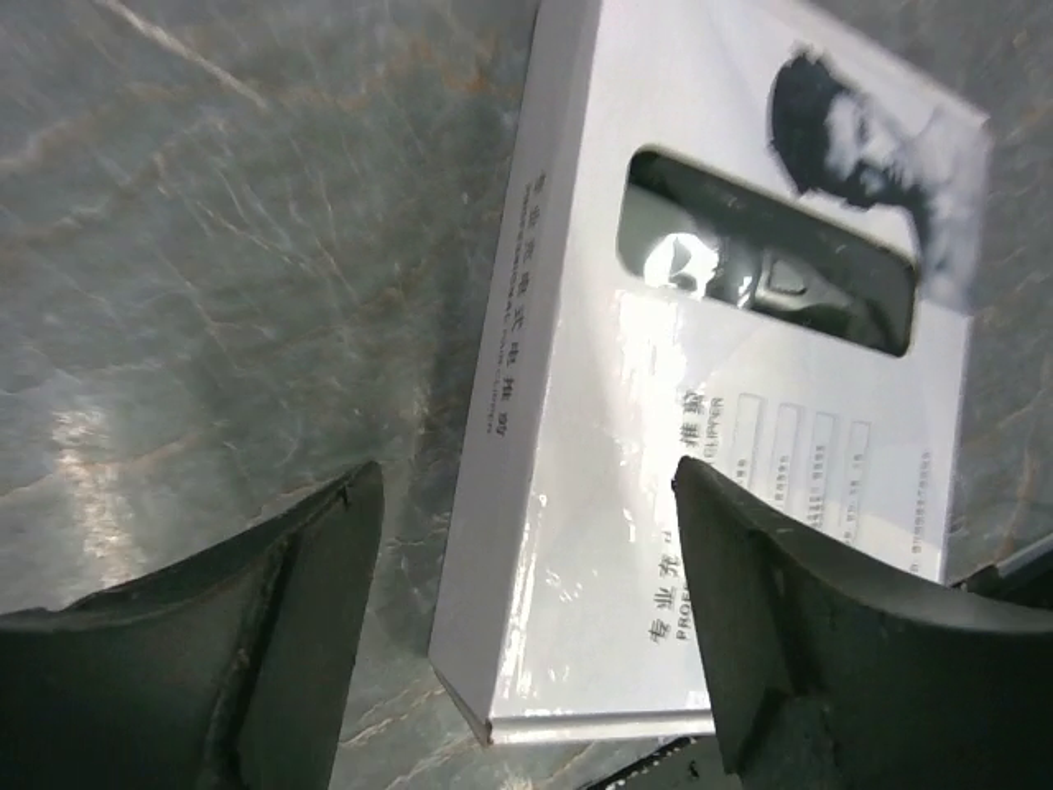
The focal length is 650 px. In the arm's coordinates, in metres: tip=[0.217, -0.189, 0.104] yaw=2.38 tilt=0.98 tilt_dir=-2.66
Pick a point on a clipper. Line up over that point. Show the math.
Clipper: pixel (765, 272)
Where the gripper would land: (415, 455)
Offset right in the picture ≈ 0.113 m
Offset up in the picture ≈ 0.067 m
Picture right, in the arm's axes = (cos(yaw), sin(yaw)) = (cos(2.38), sin(2.38)) = (-0.724, 0.690)
Picture up, in the arm's axes = (-sin(yaw), cos(yaw)) = (-0.690, -0.724)
Move = offset right · picture right + offset up · picture up = 0.113 · (-0.724, 0.690) + 0.067 · (-0.690, -0.724) = (-0.128, 0.029) m
New position = tip + move = (0.217, -0.189) + (-0.128, 0.029) = (0.089, -0.160) m
Distance to move = √((-0.128)² + 0.029²) = 0.131 m
Lined up before the move (within 0.02 m)? 0.131 ≥ 0.02, so no
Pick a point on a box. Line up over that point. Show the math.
Box: pixel (576, 496)
Where the gripper would land: (415, 455)
Offset right in the picture ≈ 0.036 m
Offset up in the picture ≈ -0.010 m
Picture right, in the arm's axes = (cos(yaw), sin(yaw)) = (cos(2.38), sin(2.38)) = (-0.724, 0.690)
Picture up, in the arm's axes = (-sin(yaw), cos(yaw)) = (-0.690, -0.724)
Move = offset right · picture right + offset up · picture up = 0.036 · (-0.724, 0.690) + (-0.010) · (-0.690, -0.724) = (-0.019, 0.032) m
New position = tip + move = (0.217, -0.189) + (-0.019, 0.032) = (0.198, -0.157) m
Distance to move = √((-0.019)² + 0.032²) = 0.037 m
Lined up before the move (within 0.02 m)? 0.037 ≥ 0.02, so no
